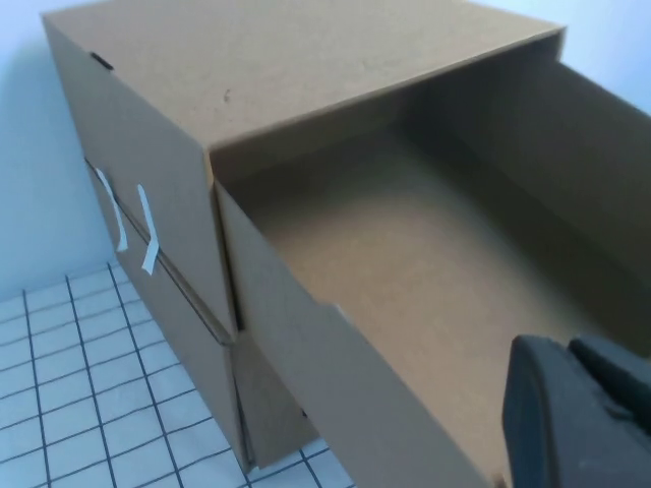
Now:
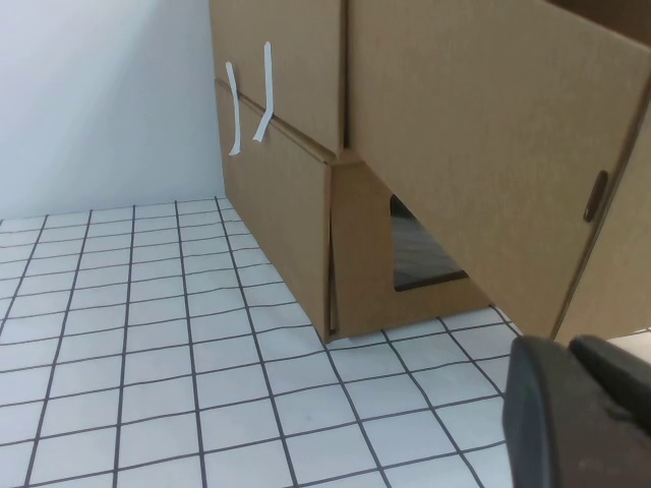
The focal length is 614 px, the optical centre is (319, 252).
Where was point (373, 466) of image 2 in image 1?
out of view
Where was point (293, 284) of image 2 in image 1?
[207, 400]
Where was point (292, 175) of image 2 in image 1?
[190, 324]
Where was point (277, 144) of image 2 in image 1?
[169, 285]
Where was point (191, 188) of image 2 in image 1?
[83, 265]
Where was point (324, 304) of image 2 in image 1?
[241, 443]
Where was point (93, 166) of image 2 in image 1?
out of view
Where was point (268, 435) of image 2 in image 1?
out of view
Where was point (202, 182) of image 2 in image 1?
[94, 257]
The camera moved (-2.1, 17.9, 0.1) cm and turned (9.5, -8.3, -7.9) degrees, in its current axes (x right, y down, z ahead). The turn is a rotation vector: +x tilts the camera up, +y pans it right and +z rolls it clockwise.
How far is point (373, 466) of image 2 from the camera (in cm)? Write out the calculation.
In image 1: out of view, so can't triangulate
Depth by eye ≈ 34.7 cm
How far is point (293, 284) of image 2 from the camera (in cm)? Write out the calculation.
In image 1: (207, 400)
Lens distortion: small
Without the rotation = (207, 400) rotated by (-9.5, 8.3, 7.9) degrees = (267, 498)
Shift in y = 498 - 284 = 214 px
Pixels from centre = 498 - 252 = 246 px
Depth = (focal length * move down - pixels from centre * move ahead) / shift = (614 * 17.9 - 246 * 0.1) / 214 = (10990.6 - 24.6) / 214 = 10966 / 214 = 51.2 cm
